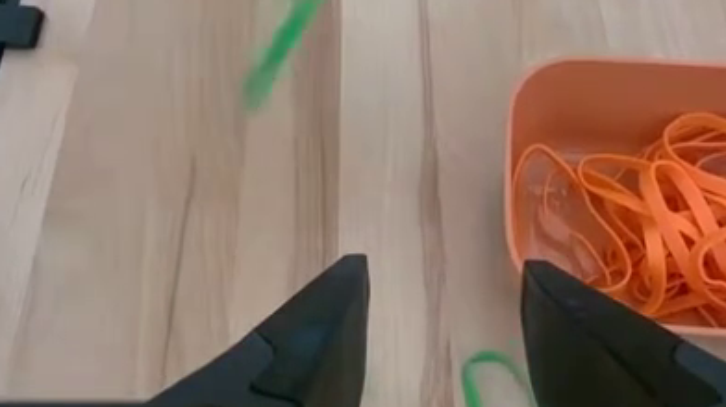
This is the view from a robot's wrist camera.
Euclidean the surface at 330,43–the surface at 39,246: 0.170 meters
Euclidean the surface at 445,41–the surface at 113,258: 0.193 meters
Euclidean the surface at 191,304–the surface at 184,259: 0.021 meters
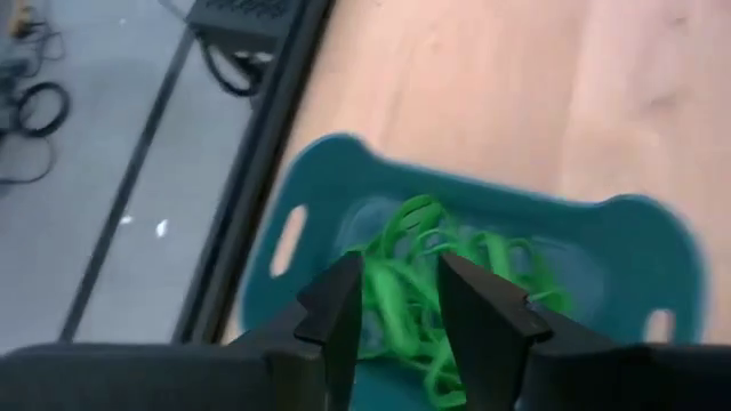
Euclidean the surface at 223,50–the surface at 521,368: 0.840 meters
Euclidean the surface at 183,257–the surface at 304,137: 1.172 meters
Euclidean the surface at 393,352–the surface at 651,178: 0.146 meters
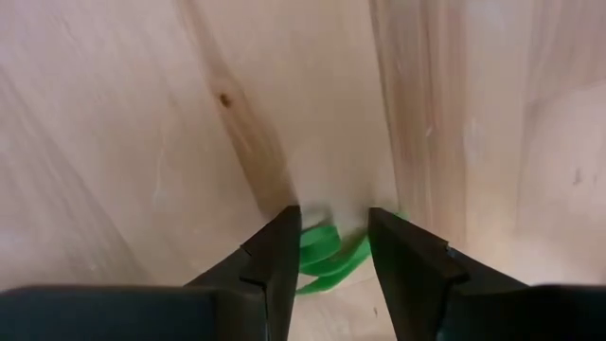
Euclidean the surface at 334,180–the surface at 181,209: 0.046 meters
Euclidean the surface at 222,230–the surface at 365,65: 0.064 meters
Euclidean the surface at 546,153–the surface at 329,39: 0.082 meters
